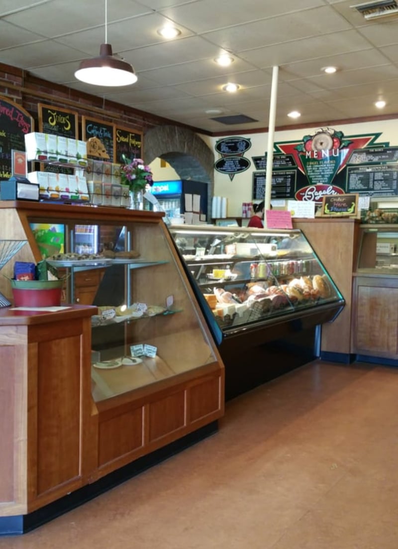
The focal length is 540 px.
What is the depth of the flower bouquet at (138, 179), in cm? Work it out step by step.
Edges: (135, 158), (138, 209)
True span ≈ 35.2 cm
Span in the image = sqrt((138 - 135)^2 + (209 - 158)^2) = 51 px
Distance = focal length * true span / span in the image = 540 * 35.2 / 51 = 372.7 cm
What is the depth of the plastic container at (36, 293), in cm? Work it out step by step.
Edges: (12, 292), (61, 293)
True span ≈ 23.9 cm
Span in the image = sqrt((61 - 12)^2 + (293 - 292)^2) = 49 px
Distance = focal length * true span / span in the image = 540 * 23.9 / 49 = 263.4 cm
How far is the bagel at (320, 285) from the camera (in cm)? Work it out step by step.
Edges: (315, 275), (325, 298)
True span ≈ 26.4 cm
Span in the image = sqrt((325 - 315)^2 + (298 - 275)^2) = 25 px
Distance = focal length * true span / span in the image = 540 * 26.4 / 25 = 570.2 cm
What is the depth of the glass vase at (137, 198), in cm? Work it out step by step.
Edges: (136, 191), (136, 210)
True span ≈ 13.1 cm
Span in the image = 210 - 191 = 19 px
Distance = focal length * true span / span in the image = 540 * 13.1 / 19 = 372.3 cm
